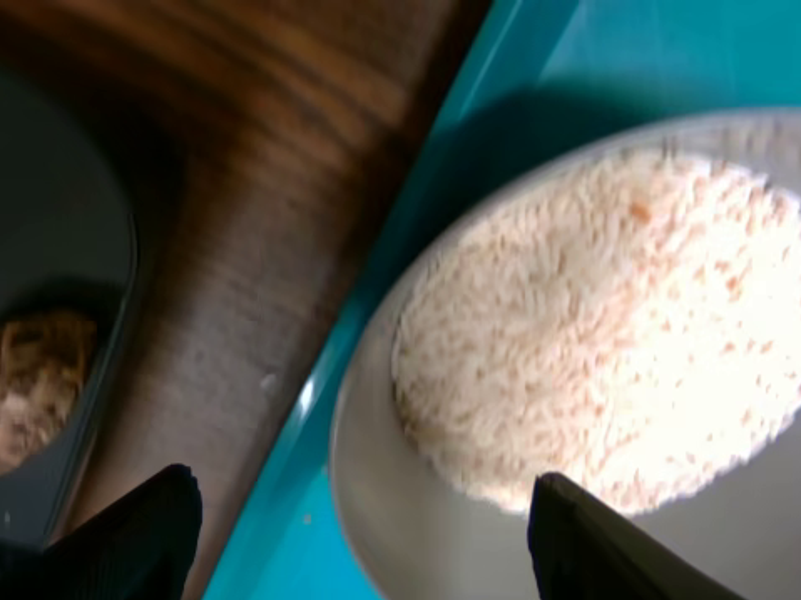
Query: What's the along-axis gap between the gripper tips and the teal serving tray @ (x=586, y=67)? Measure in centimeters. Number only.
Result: 5.0
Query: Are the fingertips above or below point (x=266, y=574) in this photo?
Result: above
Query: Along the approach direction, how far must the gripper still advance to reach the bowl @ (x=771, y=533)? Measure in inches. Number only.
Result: 0.6
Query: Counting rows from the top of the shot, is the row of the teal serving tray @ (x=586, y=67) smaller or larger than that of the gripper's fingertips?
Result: smaller
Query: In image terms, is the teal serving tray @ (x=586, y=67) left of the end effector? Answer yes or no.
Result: no
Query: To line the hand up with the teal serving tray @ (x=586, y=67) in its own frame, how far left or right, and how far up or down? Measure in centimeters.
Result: right 4.6, then up 6.7
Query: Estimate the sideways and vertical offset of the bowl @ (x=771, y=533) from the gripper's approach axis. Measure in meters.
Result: right 0.092, then down 0.028
